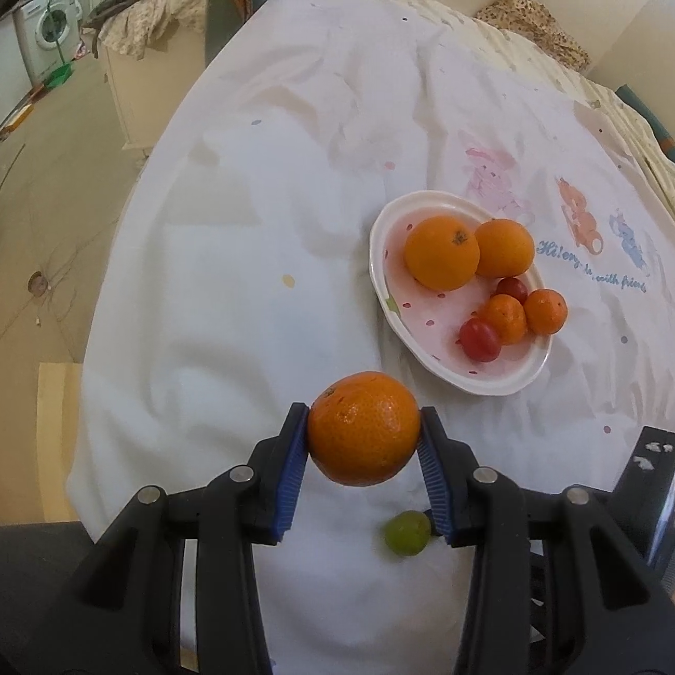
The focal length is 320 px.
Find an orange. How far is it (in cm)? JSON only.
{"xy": [364, 422], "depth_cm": 9.7}
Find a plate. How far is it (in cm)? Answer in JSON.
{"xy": [424, 317], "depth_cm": 25.9}
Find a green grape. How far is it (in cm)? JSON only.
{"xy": [407, 532], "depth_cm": 17.5}
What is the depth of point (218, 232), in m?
0.21
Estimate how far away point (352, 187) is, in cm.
26.6
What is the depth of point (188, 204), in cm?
21.4
